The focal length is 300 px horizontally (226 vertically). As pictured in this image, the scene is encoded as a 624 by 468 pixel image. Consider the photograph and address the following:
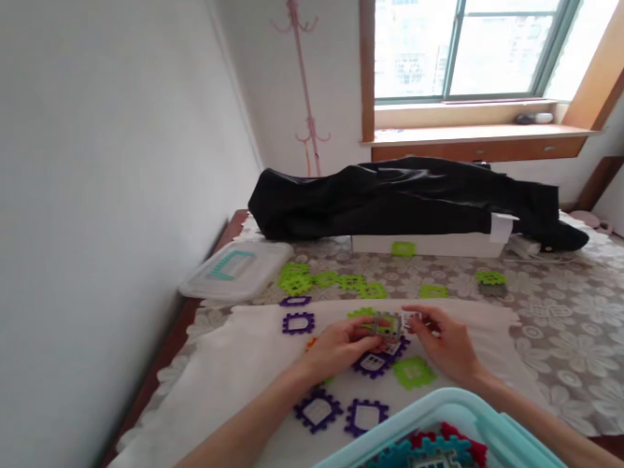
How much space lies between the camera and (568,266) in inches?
22.79

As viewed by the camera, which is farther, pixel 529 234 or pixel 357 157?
pixel 357 157

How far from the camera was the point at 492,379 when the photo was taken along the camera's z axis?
0.329 meters

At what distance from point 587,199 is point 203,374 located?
3.287m

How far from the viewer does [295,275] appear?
654mm

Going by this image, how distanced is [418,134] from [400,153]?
0.258 m

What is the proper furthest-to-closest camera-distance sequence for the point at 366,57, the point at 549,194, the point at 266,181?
1. the point at 366,57
2. the point at 266,181
3. the point at 549,194

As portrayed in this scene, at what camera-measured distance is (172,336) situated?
550mm

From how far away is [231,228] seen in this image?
93.1 centimetres

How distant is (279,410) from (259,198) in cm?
57.8

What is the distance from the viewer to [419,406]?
25.0cm

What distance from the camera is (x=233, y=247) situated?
78.5cm

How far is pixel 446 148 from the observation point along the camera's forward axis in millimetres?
1935

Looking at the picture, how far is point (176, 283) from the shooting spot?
657 millimetres

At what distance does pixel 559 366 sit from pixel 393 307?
273mm

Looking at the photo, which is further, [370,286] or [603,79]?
[603,79]

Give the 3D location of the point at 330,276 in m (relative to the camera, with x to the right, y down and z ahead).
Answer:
(0.041, 0.124, 0.639)

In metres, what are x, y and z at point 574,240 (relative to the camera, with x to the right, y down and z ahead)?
(0.606, 0.018, 0.604)

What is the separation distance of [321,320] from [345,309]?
5.2 centimetres

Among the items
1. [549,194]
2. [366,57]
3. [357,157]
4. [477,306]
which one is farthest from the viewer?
[357,157]

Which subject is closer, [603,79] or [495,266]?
[495,266]

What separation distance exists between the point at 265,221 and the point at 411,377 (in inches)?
21.29

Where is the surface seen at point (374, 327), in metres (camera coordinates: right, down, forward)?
(0.094, 0.187, 0.425)
